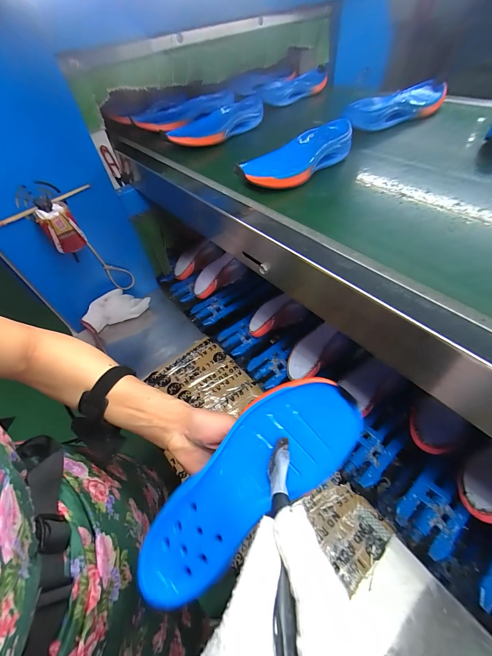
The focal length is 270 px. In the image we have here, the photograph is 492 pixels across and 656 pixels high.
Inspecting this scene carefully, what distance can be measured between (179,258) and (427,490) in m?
0.927

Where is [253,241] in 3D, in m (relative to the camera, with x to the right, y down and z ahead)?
(0.012, -0.125, 0.399)

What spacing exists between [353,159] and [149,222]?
0.588 metres

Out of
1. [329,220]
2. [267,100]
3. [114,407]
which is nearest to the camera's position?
[114,407]

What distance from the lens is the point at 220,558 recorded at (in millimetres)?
254

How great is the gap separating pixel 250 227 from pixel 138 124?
21.52 inches

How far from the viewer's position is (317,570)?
17.9 cm

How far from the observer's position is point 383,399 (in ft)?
1.912

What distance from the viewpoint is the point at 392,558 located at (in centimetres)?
43.7

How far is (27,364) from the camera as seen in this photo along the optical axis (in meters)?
0.326

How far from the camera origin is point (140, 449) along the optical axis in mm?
753

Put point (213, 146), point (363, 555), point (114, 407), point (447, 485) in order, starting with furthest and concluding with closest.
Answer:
point (213, 146) → point (447, 485) → point (363, 555) → point (114, 407)

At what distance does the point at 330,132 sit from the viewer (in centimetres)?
49.1

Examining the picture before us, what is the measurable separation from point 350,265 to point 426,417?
0.411m

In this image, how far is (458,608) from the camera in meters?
0.403

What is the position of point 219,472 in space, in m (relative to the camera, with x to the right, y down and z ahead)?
(-0.027, 0.144, 0.274)

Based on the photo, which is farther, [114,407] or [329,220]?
[329,220]

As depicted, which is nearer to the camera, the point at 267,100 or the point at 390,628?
the point at 390,628

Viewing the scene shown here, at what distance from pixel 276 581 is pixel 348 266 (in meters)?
0.284

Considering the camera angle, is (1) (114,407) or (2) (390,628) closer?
(1) (114,407)

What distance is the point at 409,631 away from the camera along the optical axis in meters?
0.389

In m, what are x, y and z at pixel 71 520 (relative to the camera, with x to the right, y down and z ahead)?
(-0.174, 0.192, 0.274)

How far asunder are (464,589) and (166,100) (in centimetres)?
129.9
